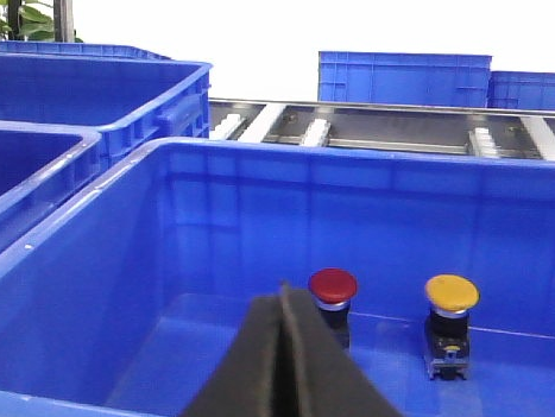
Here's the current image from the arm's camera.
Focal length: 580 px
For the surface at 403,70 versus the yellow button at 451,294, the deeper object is the surface at 403,70.
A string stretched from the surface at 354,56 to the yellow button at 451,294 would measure one hundred fourteen centimetres.
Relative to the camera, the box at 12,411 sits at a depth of twenty-three centimetres.
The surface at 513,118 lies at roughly one hundred seventeen centimetres from the camera.
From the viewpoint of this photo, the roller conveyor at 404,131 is one hundred twenty centimetres away.
